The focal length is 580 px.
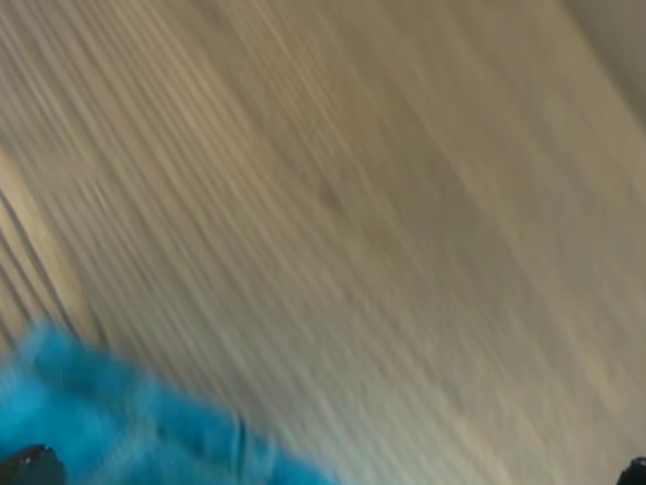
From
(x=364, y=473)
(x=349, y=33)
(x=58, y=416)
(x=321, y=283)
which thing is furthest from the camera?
(x=349, y=33)

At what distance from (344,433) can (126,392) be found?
90mm

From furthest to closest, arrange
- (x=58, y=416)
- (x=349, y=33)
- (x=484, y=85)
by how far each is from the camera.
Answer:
(x=484, y=85) > (x=349, y=33) > (x=58, y=416)

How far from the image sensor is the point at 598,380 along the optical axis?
12.19 inches

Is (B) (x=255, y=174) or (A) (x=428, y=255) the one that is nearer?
(B) (x=255, y=174)

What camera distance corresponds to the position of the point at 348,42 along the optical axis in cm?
32.7

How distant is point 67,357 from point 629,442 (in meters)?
0.282

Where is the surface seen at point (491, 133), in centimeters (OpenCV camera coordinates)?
(10.0, -6.5, 34.6)

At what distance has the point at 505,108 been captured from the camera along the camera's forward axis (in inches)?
14.16

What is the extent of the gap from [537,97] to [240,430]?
0.927 feet

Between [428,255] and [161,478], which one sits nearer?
[161,478]

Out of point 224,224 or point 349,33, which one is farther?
point 349,33

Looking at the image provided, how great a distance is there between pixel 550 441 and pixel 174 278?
19.9cm

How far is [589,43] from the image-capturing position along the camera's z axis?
417mm

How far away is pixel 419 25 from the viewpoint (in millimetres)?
355

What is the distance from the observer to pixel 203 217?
25.5cm

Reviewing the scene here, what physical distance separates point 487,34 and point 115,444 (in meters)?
0.324

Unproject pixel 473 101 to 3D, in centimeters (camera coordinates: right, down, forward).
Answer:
(9.0, -8.4, 35.0)

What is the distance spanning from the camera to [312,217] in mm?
276

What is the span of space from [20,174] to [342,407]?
0.160 m

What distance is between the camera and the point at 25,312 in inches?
8.41

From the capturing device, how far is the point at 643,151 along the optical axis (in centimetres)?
40.1

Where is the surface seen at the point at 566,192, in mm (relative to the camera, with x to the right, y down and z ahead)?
(150, -31, 354)
